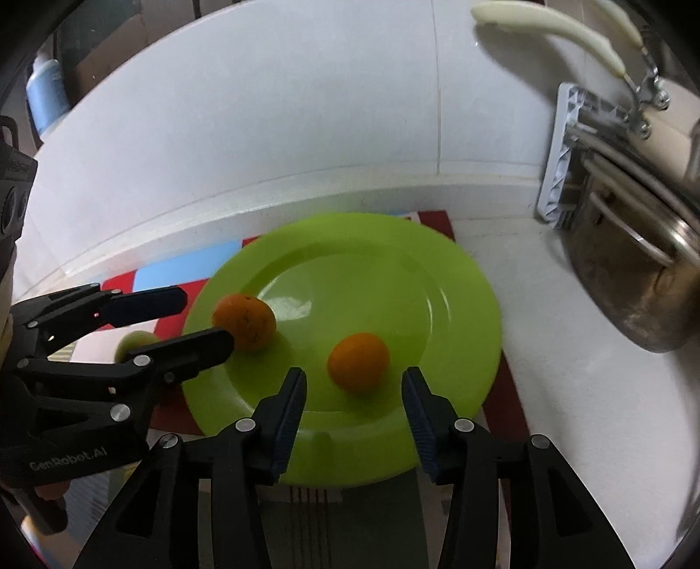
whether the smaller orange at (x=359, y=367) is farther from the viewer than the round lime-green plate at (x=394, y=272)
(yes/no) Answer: no
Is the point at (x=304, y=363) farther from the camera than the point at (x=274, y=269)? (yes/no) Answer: no
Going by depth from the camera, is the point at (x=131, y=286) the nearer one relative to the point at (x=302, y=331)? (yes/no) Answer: no
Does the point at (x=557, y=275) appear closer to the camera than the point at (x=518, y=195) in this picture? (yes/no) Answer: yes
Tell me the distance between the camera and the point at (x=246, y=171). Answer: I'd say 22.0 centimetres.
